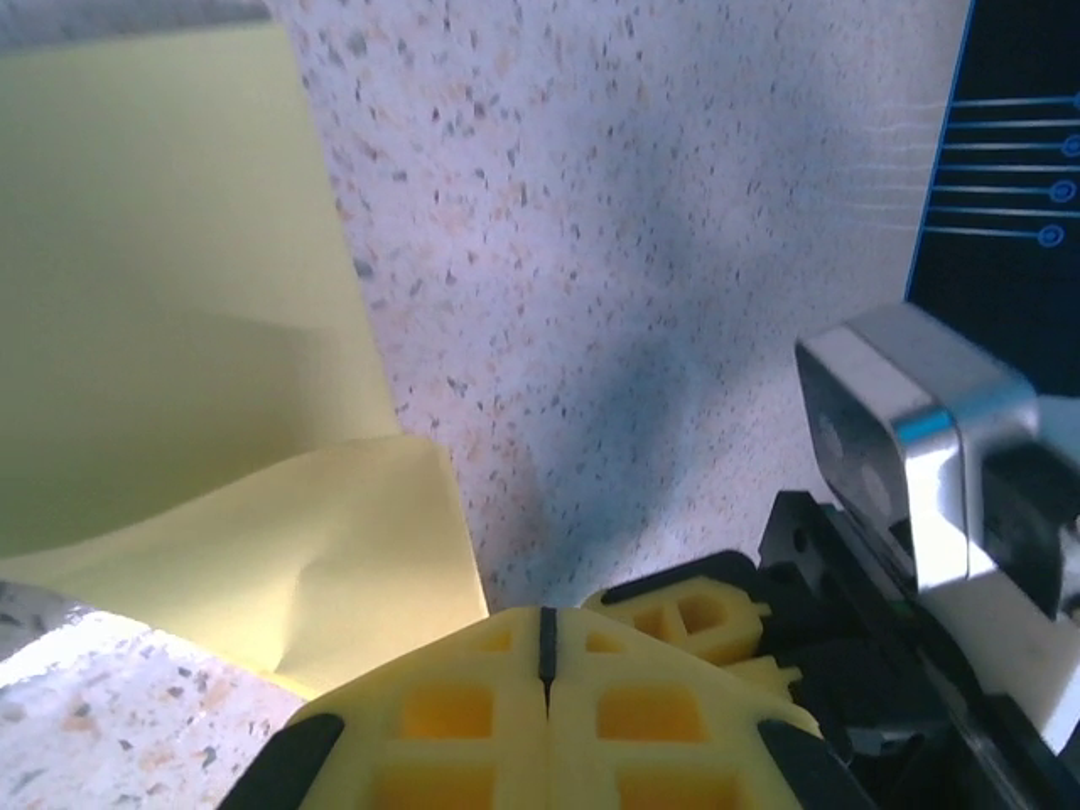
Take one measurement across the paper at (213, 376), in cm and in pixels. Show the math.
True size ≈ 9.5 cm
Edges: (169, 37), (251, 666)
Size in pixels = √((251 - 169)² + (666 - 37)²) = 634 px
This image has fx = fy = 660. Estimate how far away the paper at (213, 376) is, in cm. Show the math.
Distance = focal length · true size / size in pixels = 660 · 9.5 / 634 = 9.9 cm
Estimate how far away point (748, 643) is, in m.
0.144
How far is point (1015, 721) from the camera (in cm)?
12.7
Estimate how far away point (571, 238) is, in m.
0.160
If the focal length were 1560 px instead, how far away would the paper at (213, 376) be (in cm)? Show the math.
Distance = focal length · true size / size in pixels = 1560 · 9.5 / 634 = 23.4 cm
